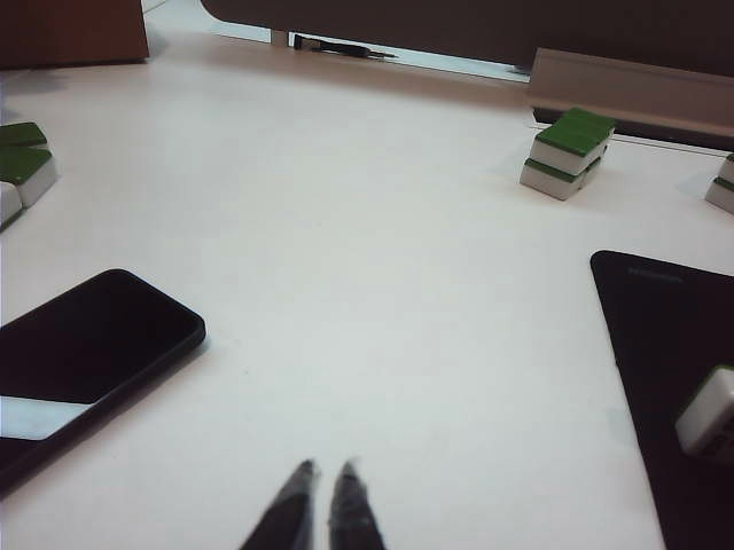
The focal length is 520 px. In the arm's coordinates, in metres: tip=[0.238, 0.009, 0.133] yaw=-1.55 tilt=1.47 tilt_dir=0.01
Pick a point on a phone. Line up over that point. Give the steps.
Phone: at (82, 361)
Going straight down, the gripper lands: below the picture
Error right in the picture ≈ -0.117 m
Error up in the picture ≈ 0.115 m
Picture right, in the arm's axes = (cos(yaw), sin(yaw)) = (cos(-1.55), sin(-1.55)) = (0.021, -1.000)
Picture up, in the arm's axes = (-sin(yaw), cos(yaw)) = (1.000, 0.021)
Move = error right × picture right + error up × picture up = -0.117 × (0.021, -1.000) + 0.115 × (1.000, 0.021) = (0.113, 0.119) m
New position = tip + move = (0.238, 0.009) + (0.113, 0.119) = (0.351, 0.128) m
Distance to move = √(0.113² + 0.119²) = 0.164 m
Lined up already (within 0.02 m)? 0.164 ≥ 0.02, so no
